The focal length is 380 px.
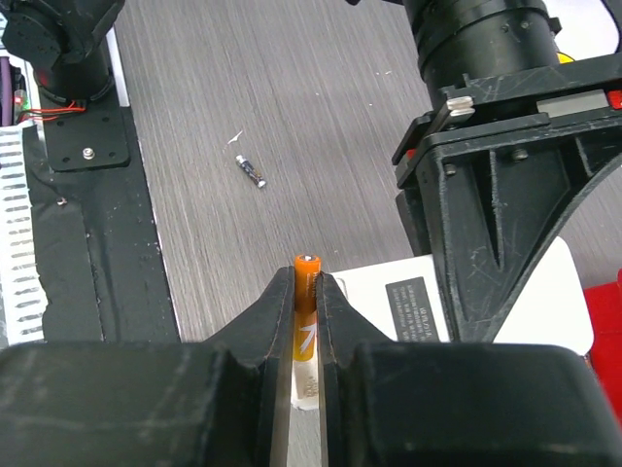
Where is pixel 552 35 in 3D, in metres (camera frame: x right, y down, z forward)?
(0.109, -0.090, 0.171)

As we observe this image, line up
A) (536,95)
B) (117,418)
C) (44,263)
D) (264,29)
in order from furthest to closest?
(264,29), (44,263), (536,95), (117,418)

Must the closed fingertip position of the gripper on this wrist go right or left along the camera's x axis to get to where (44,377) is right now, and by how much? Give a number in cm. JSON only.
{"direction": "left", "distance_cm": 2.0}

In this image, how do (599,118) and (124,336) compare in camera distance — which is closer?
(599,118)

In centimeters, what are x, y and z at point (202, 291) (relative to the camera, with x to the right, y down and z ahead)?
(-10.5, 5.5, 36.3)

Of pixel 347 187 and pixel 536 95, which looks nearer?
pixel 536 95

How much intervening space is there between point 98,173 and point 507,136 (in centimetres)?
35.9

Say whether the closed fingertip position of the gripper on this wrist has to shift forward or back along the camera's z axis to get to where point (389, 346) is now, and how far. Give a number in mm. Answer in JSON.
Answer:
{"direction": "back", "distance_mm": 114}

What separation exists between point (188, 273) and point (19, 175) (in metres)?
0.176

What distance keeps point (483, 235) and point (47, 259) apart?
1.152ft

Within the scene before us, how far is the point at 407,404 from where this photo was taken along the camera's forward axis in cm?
3.2

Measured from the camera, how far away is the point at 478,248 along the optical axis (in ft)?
0.499

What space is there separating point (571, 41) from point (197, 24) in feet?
2.124

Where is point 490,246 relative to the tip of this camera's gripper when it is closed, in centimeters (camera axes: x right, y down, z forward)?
(7.4, -1.3, 0.3)

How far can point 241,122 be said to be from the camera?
43.2cm

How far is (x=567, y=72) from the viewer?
0.144m

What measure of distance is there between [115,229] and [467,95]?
32.9 centimetres

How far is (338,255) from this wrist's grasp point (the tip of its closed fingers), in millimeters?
268

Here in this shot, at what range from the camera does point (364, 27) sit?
0.536m

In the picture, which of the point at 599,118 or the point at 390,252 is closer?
the point at 599,118

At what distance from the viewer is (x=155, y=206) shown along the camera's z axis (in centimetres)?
37.5

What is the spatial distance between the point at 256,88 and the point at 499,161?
0.362 m

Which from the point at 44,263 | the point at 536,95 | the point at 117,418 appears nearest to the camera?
the point at 117,418

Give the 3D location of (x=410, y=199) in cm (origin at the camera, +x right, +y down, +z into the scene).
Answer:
(5.0, -1.7, 19.6)

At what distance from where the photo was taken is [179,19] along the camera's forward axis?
45.2cm

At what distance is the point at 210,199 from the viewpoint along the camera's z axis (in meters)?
0.393

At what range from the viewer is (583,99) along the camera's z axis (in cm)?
15.0
